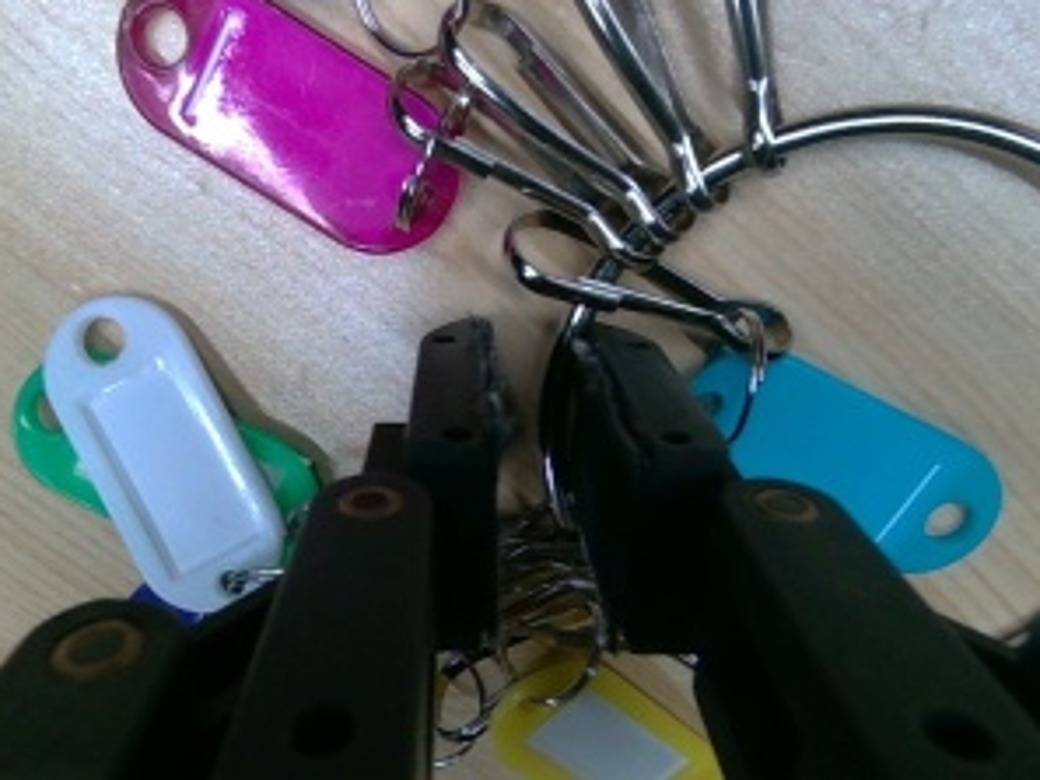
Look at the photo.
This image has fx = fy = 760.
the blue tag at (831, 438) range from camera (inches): 4.1
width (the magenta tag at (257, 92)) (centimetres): 2.2
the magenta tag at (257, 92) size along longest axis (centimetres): 4.9
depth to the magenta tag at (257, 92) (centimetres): 9.8
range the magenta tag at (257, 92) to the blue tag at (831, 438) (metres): 0.089
